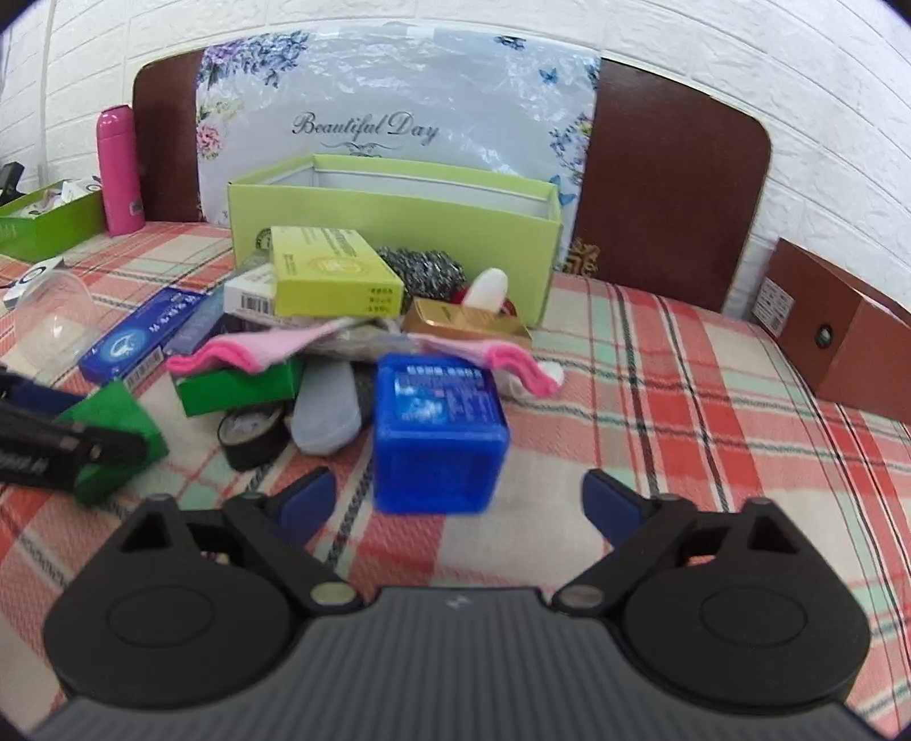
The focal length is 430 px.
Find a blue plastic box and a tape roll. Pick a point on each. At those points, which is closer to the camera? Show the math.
Blue plastic box: pixel (441, 433), depth ≈ 15.6 cm
Tape roll: pixel (254, 436), depth ≈ 18.2 cm
Depths: 15.6 < 18.2
Closer to the camera: blue plastic box
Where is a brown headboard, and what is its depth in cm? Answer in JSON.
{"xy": [675, 168], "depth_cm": 36.3}
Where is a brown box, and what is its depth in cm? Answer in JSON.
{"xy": [804, 297], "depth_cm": 32.6}
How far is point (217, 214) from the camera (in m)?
0.480
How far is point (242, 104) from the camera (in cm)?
38.8
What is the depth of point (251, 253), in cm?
33.0
